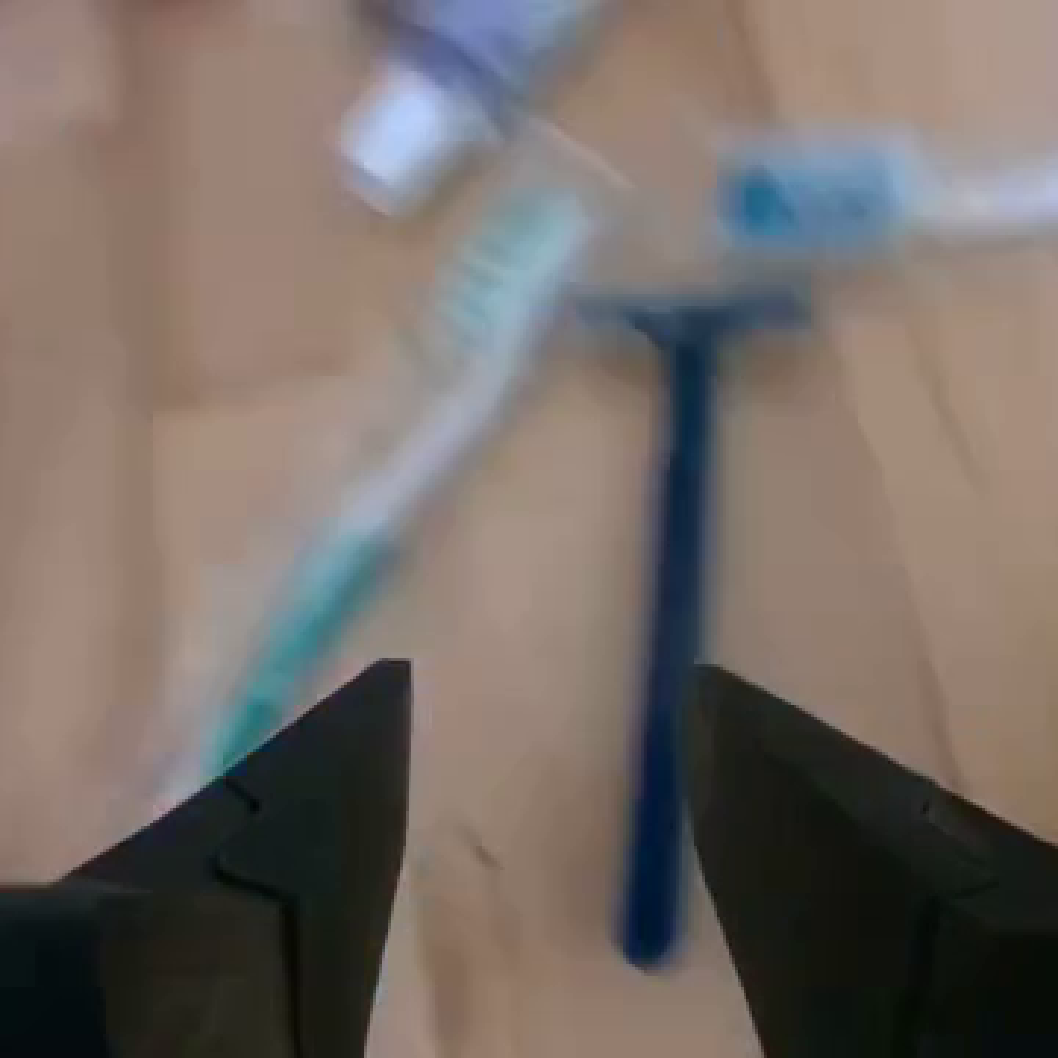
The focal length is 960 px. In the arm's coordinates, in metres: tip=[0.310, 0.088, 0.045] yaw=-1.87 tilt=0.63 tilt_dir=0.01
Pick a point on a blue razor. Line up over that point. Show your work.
Blue razor: pixel (674, 601)
Spot straight below the gripper: (608, 720)
Gap right in the picture: about 0.012 m
Gap up in the picture: about 0.020 m
Picture right, in the arm's axes = (cos(yaw), sin(yaw)) = (cos(-1.87), sin(-1.87)) = (-0.295, -0.956)
Picture up, in the arm's axes = (-sin(yaw), cos(yaw)) = (0.956, -0.295)
Move = gap right * picture right + gap up * picture up = 0.012 * (-0.295, -0.956) + 0.020 * (0.956, -0.295) = (0.016, -0.017) m
New position = tip + move = (0.310, 0.088) + (0.016, -0.017) = (0.326, 0.071) m
Distance to move = sqrt(0.016^2 + (-0.017)^2) = 0.023 m
Lined up before the move (within 0.02 m)? 0.023 >= 0.02, so no
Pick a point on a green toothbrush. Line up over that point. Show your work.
Green toothbrush: pixel (389, 483)
Spot straight below the gripper: (608, 720)
Gap right in the picture: about -0.040 m
Gap up in the picture: about 0.044 m
Picture right, in the arm's axes = (cos(yaw), sin(yaw)) = (cos(-1.87), sin(-1.87)) = (-0.295, -0.956)
Picture up, in the arm's axes = (-sin(yaw), cos(yaw)) = (0.956, -0.295)
Move = gap right * picture right + gap up * picture up = -0.040 * (-0.295, -0.956) + 0.044 * (0.956, -0.295) = (0.054, 0.025) m
New position = tip + move = (0.310, 0.088) + (0.054, 0.025) = (0.364, 0.113) m
Distance to move = sqrt(0.054^2 + 0.025^2) = 0.060 m
Lined up before the move (within 0.02 m)? 0.060 >= 0.02, so no
